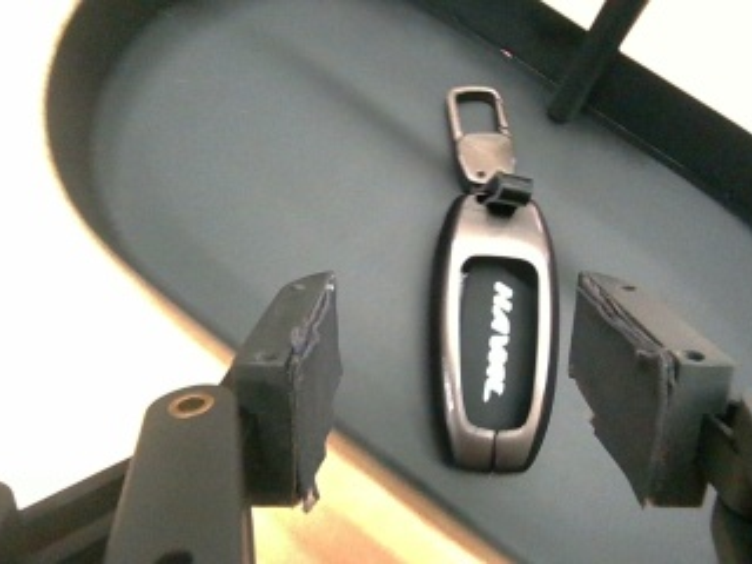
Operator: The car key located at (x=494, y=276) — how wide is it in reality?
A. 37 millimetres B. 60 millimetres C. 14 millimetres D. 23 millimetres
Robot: A
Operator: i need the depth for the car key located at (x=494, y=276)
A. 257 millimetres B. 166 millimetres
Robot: B
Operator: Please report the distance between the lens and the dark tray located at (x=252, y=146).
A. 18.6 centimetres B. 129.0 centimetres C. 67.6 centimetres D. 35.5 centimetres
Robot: A
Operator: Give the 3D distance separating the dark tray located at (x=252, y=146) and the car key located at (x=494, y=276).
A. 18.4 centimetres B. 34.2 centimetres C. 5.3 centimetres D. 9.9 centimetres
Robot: D
